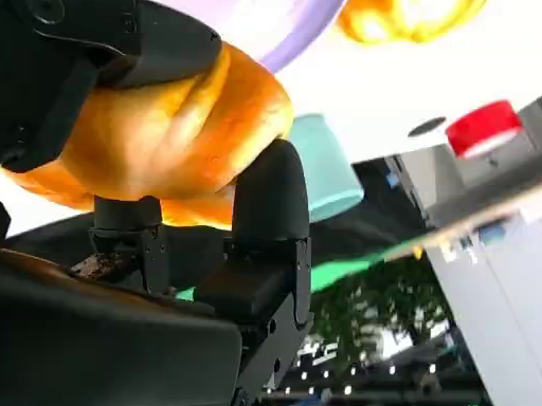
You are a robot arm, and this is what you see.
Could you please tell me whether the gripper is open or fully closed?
It is partly open, with its fingers around an orange item.

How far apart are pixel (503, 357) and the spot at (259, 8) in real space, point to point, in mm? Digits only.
2372

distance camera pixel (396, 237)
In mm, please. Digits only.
1021

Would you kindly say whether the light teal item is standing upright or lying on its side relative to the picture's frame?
Tilted in the frame

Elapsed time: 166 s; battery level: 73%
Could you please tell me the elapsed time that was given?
The elapsed time given was 166 s.

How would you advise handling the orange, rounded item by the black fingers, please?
Gently, without squeezing too hard.

